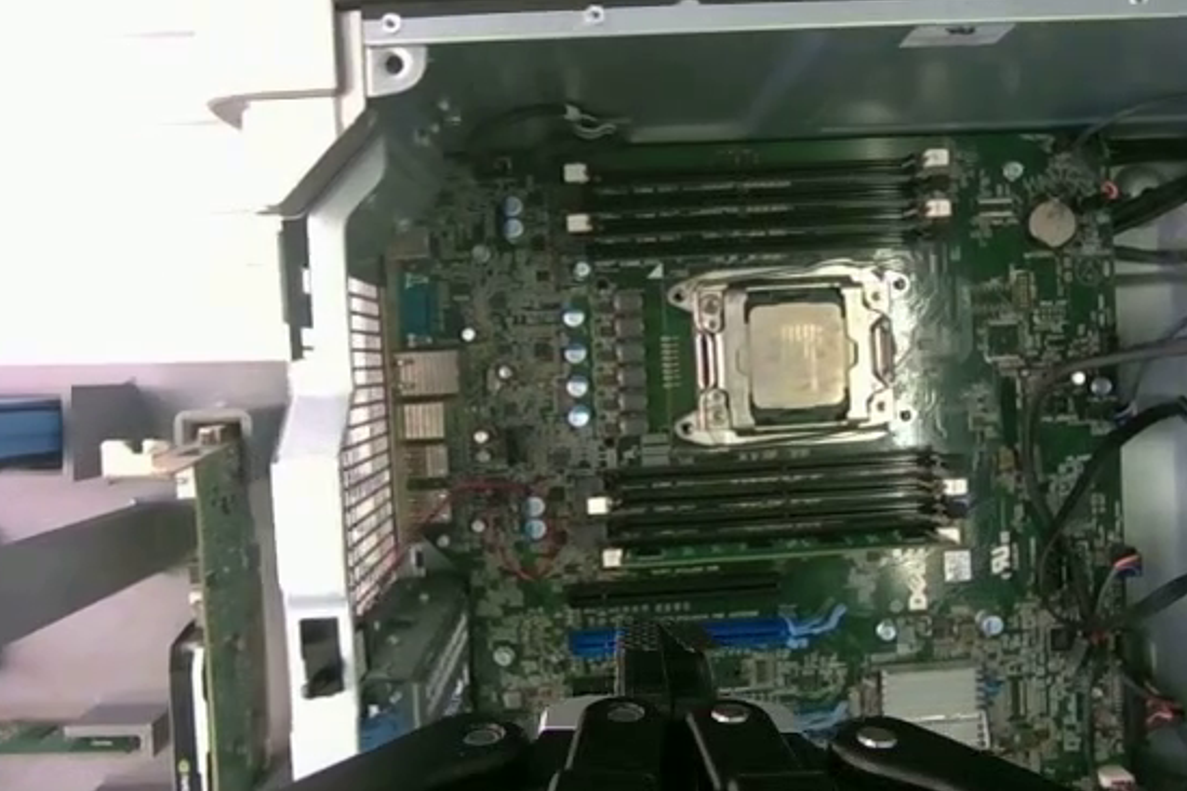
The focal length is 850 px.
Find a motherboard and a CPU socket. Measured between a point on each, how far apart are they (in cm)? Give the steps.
Motherboard: at (708, 385), depth ~ 35.6 cm
CPU socket: at (794, 342), depth ~ 35.3 cm
Offset in the image plane ~ 4.0 cm
Depth offset = 35.6 - 35.3 = 0.3 cm
Straight-line distance = sqrt(offset in the image plane**2 + depth offset**2) = sqrt(4.0**2 + 0.3**2) = 4.0 cm
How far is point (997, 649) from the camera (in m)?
0.367
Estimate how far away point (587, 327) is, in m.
0.356
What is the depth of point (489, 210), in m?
0.355
